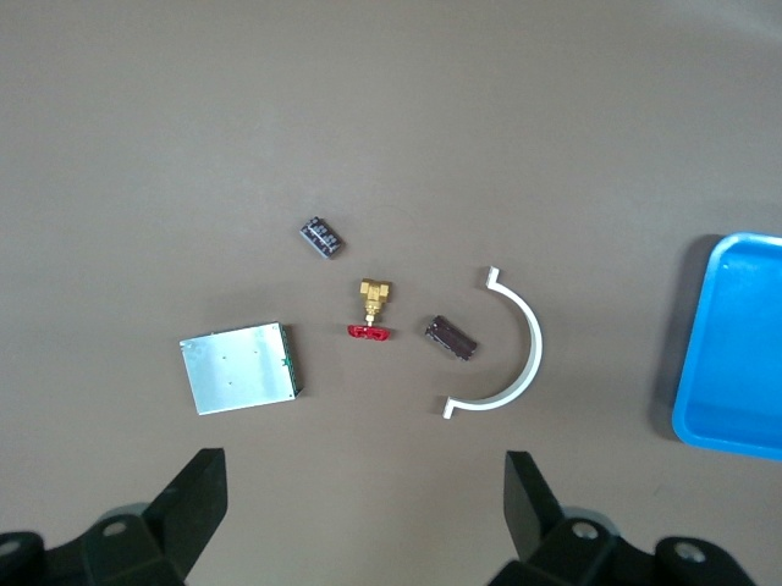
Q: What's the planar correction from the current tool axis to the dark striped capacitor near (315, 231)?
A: Left: 8.6 cm and up: 10.7 cm
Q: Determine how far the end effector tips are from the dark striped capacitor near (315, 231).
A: About 44.3 cm
